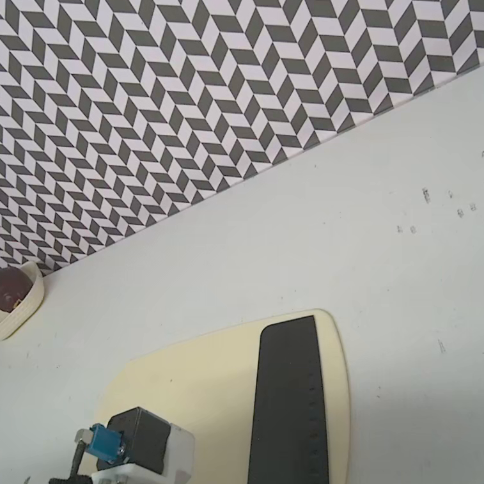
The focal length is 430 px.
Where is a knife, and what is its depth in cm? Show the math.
Position in the image: (290, 422)
Edges: (250, 445), (328, 445)
Size in the image = 328 − 250 = 78 px
True size ≈ 5.8 cm
Distance = focal length × true size / size in the image = 430 × 5.8 / 78 = 32.0 cm
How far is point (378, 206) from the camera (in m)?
0.422
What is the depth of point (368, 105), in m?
0.534
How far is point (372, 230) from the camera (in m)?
0.406
